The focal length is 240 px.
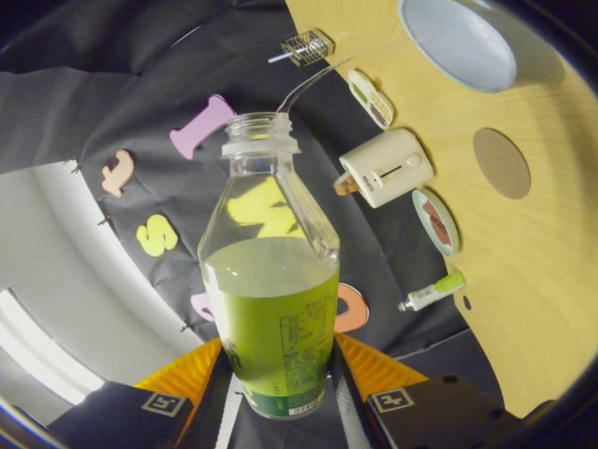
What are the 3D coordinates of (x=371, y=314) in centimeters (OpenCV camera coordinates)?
(29.9, 41.6, 88.9)

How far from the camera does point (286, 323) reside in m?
0.081

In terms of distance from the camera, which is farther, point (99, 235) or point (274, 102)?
point (99, 235)

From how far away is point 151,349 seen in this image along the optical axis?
1.050 m

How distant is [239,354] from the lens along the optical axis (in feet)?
0.290

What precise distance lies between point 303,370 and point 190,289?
1050 mm

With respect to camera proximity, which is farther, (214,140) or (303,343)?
(214,140)

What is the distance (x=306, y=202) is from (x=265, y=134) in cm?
3.5

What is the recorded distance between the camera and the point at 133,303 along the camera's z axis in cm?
112.5

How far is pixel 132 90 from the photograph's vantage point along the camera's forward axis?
0.693 metres

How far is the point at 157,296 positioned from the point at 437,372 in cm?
140.6

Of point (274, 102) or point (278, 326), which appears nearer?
point (278, 326)

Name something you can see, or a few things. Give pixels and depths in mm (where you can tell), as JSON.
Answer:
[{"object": "small dish", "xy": [436, 222]}, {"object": "round brown coaster", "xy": [502, 163]}, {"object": "white toaster", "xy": [387, 167], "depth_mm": 473}, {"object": "pale blue cup", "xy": [459, 42]}, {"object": "clear uncapped bottle", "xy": [271, 259]}, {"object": "small green-capped tube", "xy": [432, 291], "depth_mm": 588}]

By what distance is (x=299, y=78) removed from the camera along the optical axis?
62.7 centimetres

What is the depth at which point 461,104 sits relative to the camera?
22.1 centimetres

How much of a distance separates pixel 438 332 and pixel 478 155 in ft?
3.008

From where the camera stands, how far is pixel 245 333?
8.3cm

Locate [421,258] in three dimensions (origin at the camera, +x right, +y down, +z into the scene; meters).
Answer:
(0.433, 0.132, 0.767)
